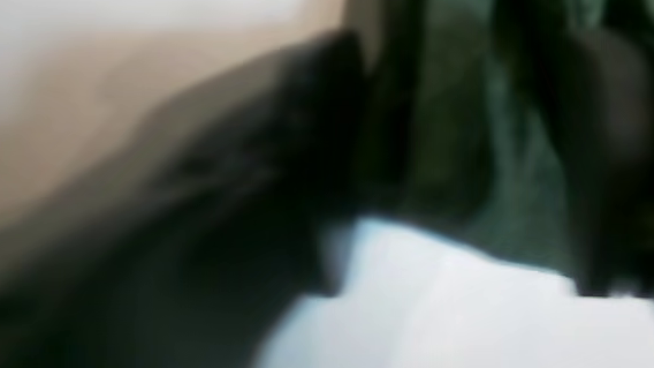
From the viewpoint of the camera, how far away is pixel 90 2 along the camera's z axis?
96mm

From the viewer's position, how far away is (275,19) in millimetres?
105

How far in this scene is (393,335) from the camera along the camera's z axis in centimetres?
12.0

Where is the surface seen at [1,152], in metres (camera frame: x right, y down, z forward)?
(-0.043, -0.005, 0.097)

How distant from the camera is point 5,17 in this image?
9.4 centimetres

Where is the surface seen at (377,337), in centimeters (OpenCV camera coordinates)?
(1.0, 2.8, 11.9)

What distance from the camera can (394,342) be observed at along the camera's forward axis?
120 millimetres

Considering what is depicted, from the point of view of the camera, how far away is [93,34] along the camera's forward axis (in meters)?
0.097

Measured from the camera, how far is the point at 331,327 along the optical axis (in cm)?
11.7

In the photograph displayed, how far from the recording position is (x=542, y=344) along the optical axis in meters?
0.131

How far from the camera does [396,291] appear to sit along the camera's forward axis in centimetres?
11.8

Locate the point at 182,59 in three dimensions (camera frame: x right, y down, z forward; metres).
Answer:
(-0.021, -0.019, 0.102)
